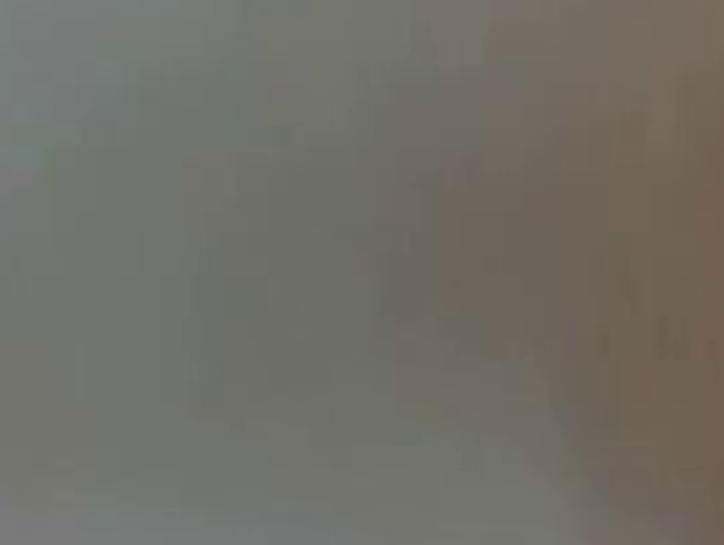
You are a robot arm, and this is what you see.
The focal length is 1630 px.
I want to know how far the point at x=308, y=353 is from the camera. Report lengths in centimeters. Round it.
The depth is 12 cm.
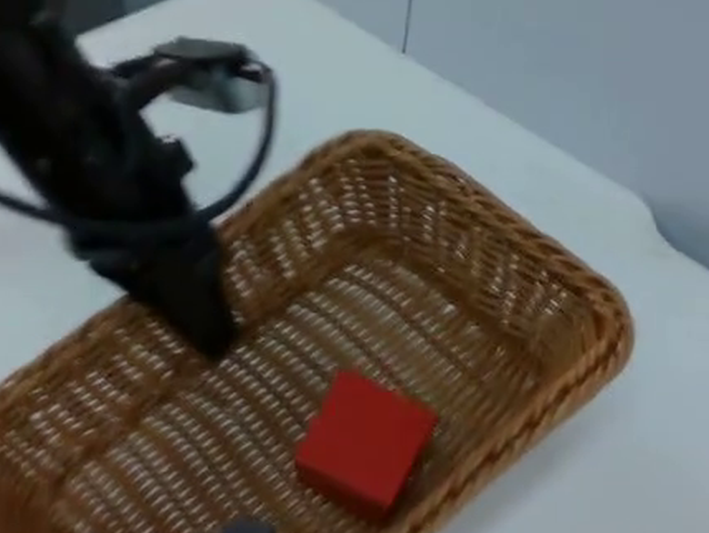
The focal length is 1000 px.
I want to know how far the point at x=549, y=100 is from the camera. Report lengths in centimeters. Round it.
The depth is 87 cm.
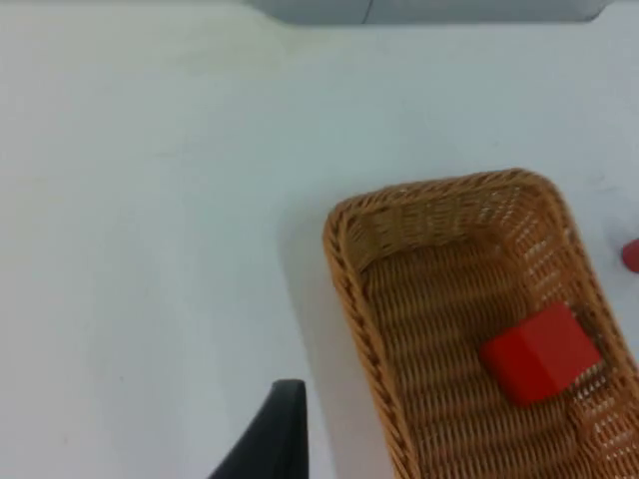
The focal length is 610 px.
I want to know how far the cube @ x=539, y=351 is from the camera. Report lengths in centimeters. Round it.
The depth is 42 cm.
